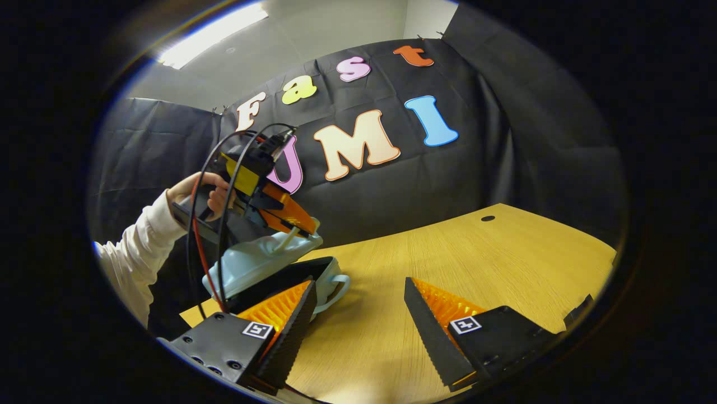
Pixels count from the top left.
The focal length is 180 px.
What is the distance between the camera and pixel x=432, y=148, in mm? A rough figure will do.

776 mm

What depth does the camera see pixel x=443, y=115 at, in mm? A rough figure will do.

746 mm

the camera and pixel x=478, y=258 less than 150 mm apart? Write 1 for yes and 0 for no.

0

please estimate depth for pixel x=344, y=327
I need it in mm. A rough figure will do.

257 mm

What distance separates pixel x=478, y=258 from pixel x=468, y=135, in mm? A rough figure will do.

723 mm

